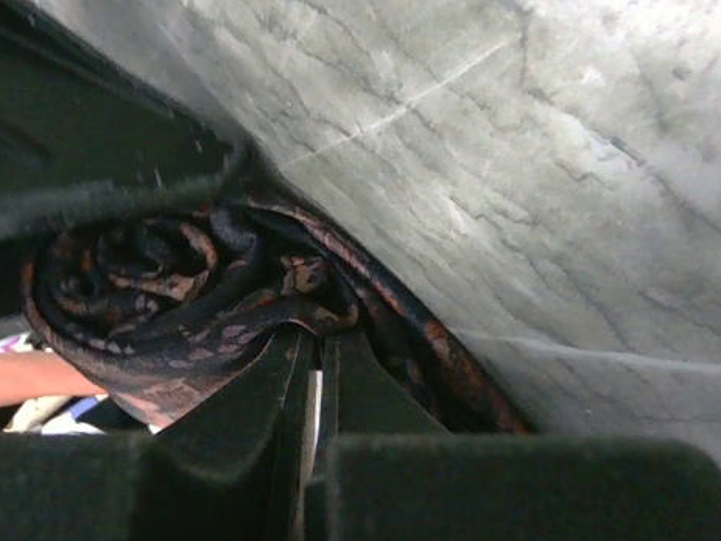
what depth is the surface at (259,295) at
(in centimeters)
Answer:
around 13.5 cm
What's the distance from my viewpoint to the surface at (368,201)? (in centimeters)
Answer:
around 11.4 cm
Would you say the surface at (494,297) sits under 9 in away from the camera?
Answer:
yes
